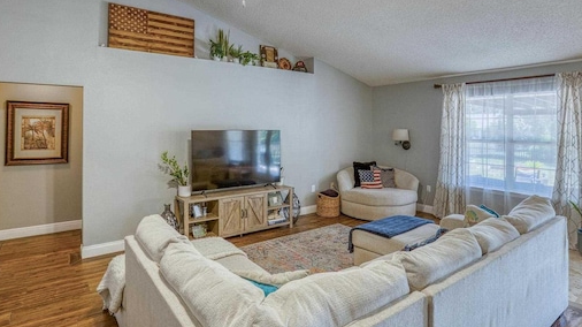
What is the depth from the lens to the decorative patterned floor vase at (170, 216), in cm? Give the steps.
Edge pixels: (164, 203), (177, 230)
True size parallel to the image plane ≈ 36.1 cm
Apparent size = √((177 − 164)² + (230 − 203)²) = 30 px
Focal length ≈ 310 px
Distance from the camera = focal length × true size ÷ apparent size = 310 × 36.1 ÷ 30 = 373.0 cm
